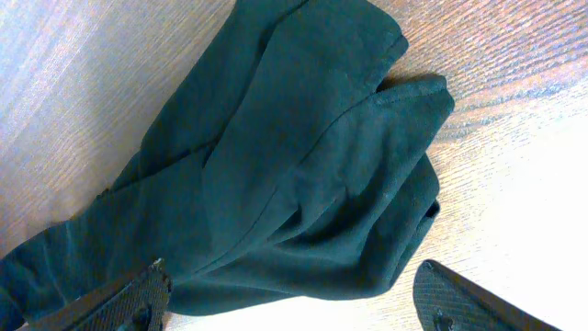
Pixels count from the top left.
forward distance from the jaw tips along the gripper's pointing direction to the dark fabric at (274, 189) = 12.3 cm
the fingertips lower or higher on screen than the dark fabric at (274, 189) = Lower
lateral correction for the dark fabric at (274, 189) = Left
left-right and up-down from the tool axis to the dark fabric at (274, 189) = Left 1.4 cm; down 3.9 cm
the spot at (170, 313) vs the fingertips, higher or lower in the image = Lower
